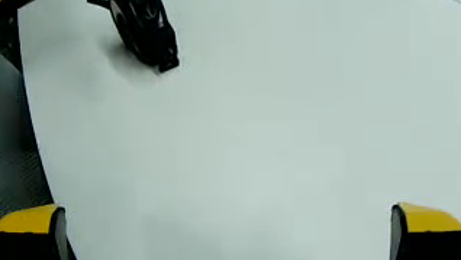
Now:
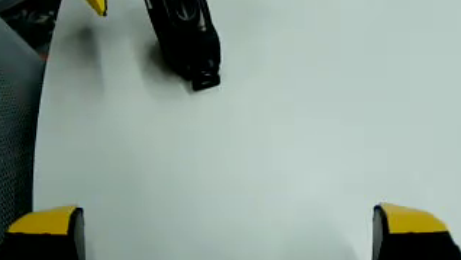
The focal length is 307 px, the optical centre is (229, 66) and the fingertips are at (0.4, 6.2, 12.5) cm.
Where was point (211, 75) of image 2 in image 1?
[172, 58]
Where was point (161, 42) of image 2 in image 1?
[126, 39]
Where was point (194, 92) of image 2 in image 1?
[161, 73]
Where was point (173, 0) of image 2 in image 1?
[139, 4]
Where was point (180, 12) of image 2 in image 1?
[145, 13]
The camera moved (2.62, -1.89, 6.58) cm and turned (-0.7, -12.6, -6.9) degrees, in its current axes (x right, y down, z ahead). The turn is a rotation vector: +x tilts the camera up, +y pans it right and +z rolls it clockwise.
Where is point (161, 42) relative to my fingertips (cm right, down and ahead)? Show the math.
Match in image 1: (126, 39)
Lens distortion: too large to triangulate
Depth ≈ 27.4 cm
Right of the camera = (x - centre x) * depth / focal length = (161 - 229) * 27.4 / 307 = -6.1 cm
Down from the camera = (y - centre y) * depth / focal length = (42 - 66) * 27.4 / 307 = -2.1 cm
Offset = (right, down, depth) - fingertips = (-6.1, -2.1, 27.4) - (0.4, 6.2, 12.5) = (-6.5, -8.3, 14.9) cm
Is that point where the fingertips would close? no
